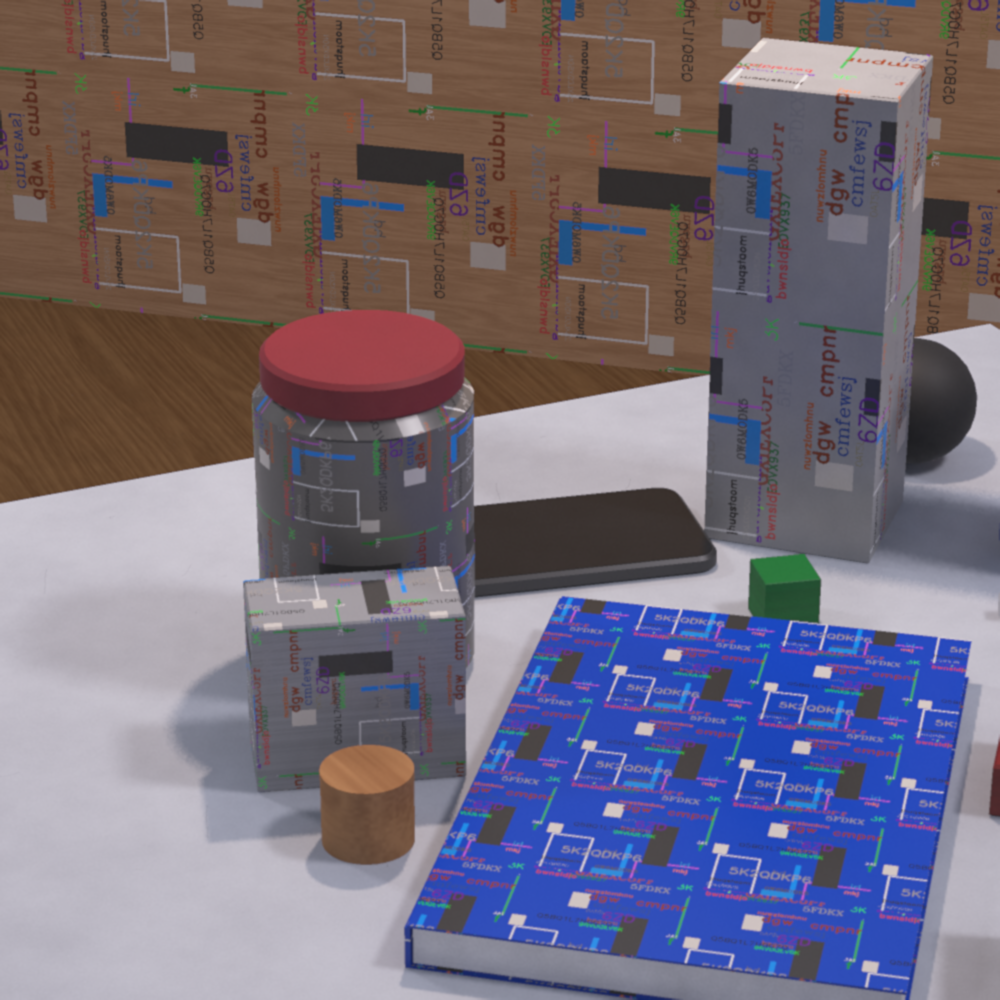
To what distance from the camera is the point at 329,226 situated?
3.837 metres

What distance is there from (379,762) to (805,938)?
16.9 centimetres

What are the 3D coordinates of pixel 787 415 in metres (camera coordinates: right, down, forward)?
(0.120, -0.035, 1.197)

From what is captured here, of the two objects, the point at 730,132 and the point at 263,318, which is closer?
the point at 730,132

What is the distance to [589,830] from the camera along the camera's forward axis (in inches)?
39.08

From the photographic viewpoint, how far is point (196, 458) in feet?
11.614

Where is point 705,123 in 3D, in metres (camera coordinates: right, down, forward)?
(0.259, -0.475, 3.627)

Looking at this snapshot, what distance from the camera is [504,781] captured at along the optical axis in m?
1.022

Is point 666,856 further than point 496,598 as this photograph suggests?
No

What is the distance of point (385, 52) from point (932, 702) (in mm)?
2733

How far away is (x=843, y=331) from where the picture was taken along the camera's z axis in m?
1.173

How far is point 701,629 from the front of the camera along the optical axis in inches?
44.30

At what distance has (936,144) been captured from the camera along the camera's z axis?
3553 mm

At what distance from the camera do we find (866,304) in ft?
3.821

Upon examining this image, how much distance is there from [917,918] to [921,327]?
9.081 feet

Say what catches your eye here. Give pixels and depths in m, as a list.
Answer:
- book [702, 811]: 1.004 m
- box [355, 671]: 1.031 m

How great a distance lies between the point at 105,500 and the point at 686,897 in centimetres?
41.5
